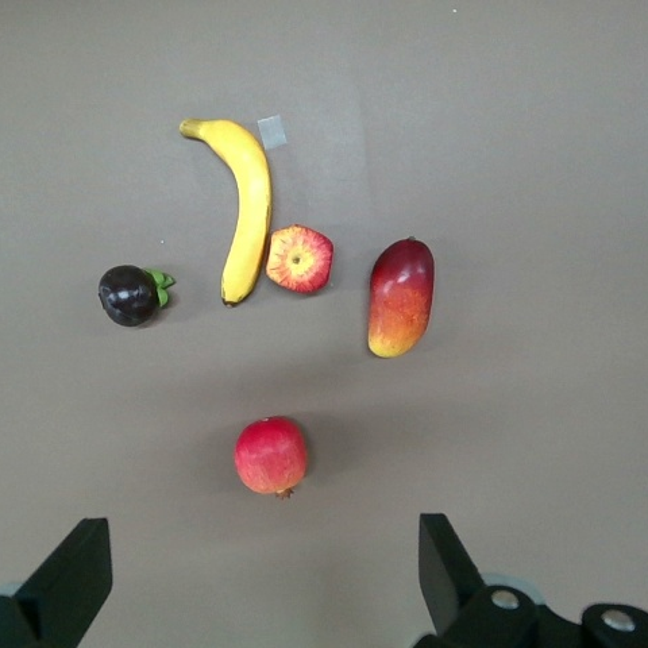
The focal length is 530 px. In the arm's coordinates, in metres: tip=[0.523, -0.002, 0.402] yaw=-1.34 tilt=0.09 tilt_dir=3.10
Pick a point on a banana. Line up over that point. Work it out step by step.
Banana: at (232, 142)
Where the gripper would land: (301, 321)
Offset right in the image ≈ -0.063 m
Offset up in the image ≈ 0.182 m
Image right, in the arm's axes = (cos(yaw), sin(yaw)) = (cos(-1.34), sin(-1.34)) = (0.229, -0.973)
Image up, in the arm's axes = (-sin(yaw), cos(yaw)) = (0.973, 0.229)
Move = offset right × image right + offset up × image up = -0.063 × (0.229, -0.973) + 0.182 × (0.973, 0.229) = (0.163, 0.103) m
New position = tip + move = (0.523, -0.002) + (0.163, 0.103) = (0.686, 0.101) m
Length of the move = √(0.163² + 0.103²) = 0.193 m
Lined up before the move (within 0.02 m)? 0.193 ≥ 0.02, so no
